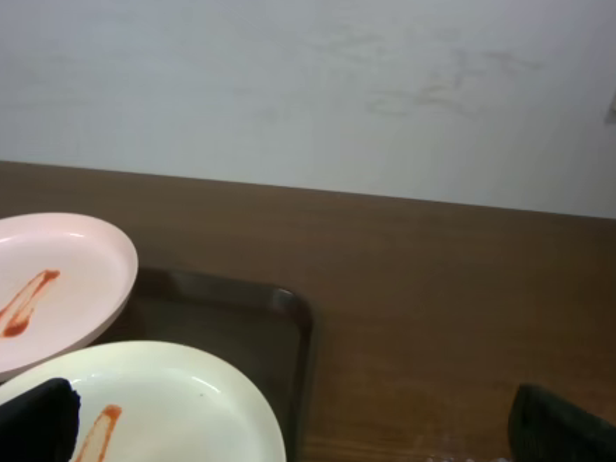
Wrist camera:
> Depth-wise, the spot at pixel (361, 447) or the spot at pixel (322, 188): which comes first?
The spot at pixel (361, 447).
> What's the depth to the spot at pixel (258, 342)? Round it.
About 0.35m.
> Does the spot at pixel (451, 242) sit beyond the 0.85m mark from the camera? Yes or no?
No.
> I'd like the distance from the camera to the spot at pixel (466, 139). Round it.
About 0.60m.
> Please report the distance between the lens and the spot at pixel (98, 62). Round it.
About 0.57m.
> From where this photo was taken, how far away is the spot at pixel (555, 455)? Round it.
About 0.08m.
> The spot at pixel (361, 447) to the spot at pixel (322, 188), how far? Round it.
About 0.41m.
